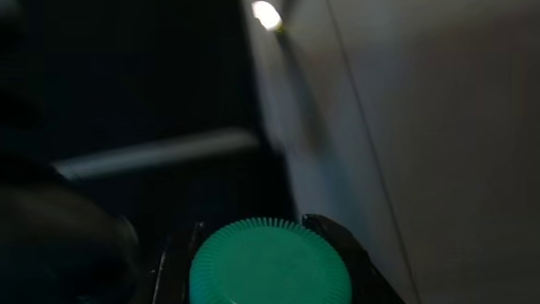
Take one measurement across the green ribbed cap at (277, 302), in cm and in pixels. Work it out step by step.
True size ≈ 2.7 cm
Edges: (190, 302), (350, 302)
Apparent size = 350 − 190 = 160 px
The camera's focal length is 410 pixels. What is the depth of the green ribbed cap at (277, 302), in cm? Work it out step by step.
Distance from the camera = focal length × true size / apparent size = 410 × 2.7 / 160 = 6.9 cm
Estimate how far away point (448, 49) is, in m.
0.85
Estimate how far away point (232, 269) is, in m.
0.07
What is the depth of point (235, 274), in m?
0.07
